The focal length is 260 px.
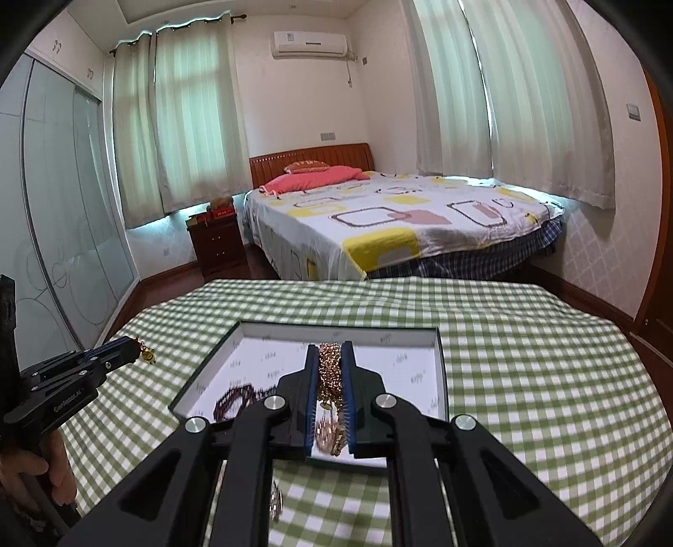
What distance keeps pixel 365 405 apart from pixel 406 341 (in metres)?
0.311

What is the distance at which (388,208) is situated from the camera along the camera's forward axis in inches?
37.19

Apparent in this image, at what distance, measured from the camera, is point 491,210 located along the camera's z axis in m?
0.935

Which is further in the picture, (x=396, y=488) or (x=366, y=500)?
(x=366, y=500)

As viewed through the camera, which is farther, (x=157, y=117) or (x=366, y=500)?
(x=157, y=117)

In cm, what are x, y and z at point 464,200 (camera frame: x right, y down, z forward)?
(63.5, -41.5, 102.9)

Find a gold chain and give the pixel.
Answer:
[330, 370]

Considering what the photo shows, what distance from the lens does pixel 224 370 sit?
14.77 inches

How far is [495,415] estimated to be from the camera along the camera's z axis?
23.2cm

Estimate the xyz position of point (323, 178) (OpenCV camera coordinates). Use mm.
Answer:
(-44, -972, 2123)

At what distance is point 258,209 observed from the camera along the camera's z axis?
168.8 cm

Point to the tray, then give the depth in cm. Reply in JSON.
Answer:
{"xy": [441, 370], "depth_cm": 28.3}

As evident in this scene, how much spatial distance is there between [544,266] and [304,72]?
292.6 centimetres

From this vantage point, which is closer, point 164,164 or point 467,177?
point 467,177

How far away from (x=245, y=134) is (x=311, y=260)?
2005mm

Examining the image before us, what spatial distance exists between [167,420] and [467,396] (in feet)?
1.345

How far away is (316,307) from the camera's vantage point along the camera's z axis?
0.505m

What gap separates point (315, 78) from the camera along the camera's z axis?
2156 millimetres

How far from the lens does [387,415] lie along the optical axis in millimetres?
68
